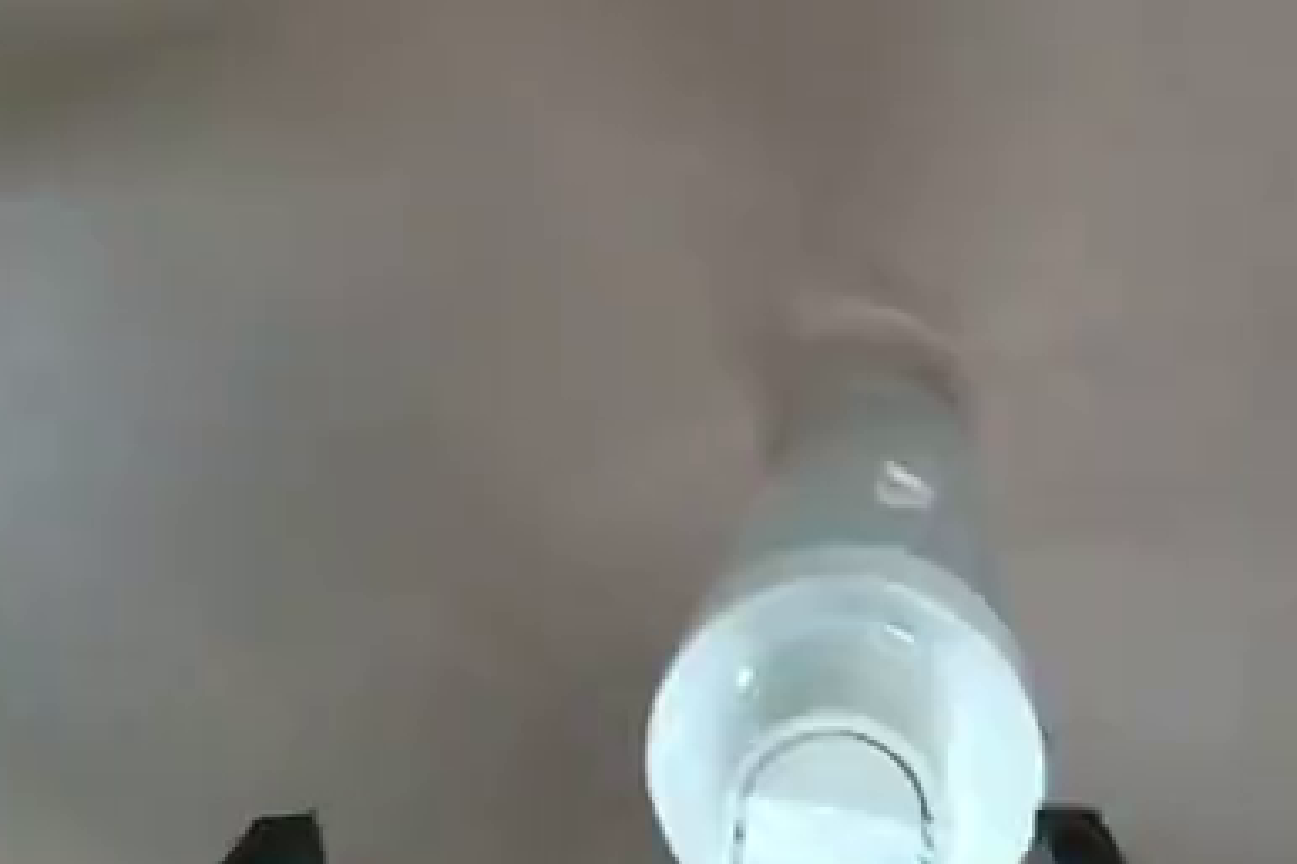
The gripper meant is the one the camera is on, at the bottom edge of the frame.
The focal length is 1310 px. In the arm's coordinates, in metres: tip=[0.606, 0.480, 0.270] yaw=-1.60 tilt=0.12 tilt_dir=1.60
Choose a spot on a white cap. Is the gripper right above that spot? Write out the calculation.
White cap: at (848, 808)
Going straight down, the gripper lands at: (716, 766)
Gap right in the picture ≈ 0.018 m
Gap up in the picture ≈ -0.001 m
Picture right, in the arm's axes = (cos(yaw), sin(yaw)) = (cos(-1.60), sin(-1.60)) = (-0.029, -1.000)
Picture up, in the arm's axes = (-sin(yaw), cos(yaw)) = (1.000, -0.029)
Move = gap right × picture right + gap up × picture up = 0.018 × (-0.029, -1.000) + (-0.001) × (1.000, -0.029) = (-0.002, -0.018) m
New position = tip + move = (0.606, 0.480) + (-0.002, -0.018) = (0.604, 0.462) m
Length of the move = √((-0.002)² + (-0.018)²) = 0.018 m
Lined up (within 0.02 m)? 0.018 < 0.02, so yes
